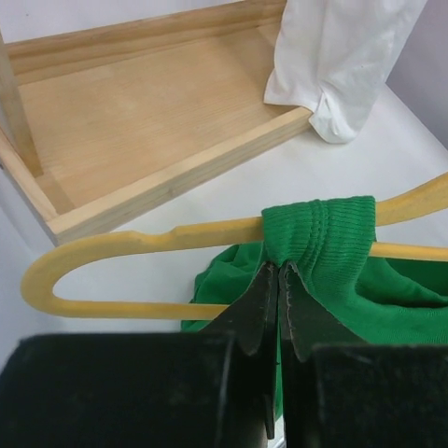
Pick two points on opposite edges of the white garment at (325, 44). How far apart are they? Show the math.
Real span ≈ 17.9 cm
Endpoints: (282, 23), (387, 76)
Apparent span = sqrt((387 - 282)^2 + (76 - 23)^2) = 118 px
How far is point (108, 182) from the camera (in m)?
0.422
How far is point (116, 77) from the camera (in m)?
0.494
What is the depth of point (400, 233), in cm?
55.2
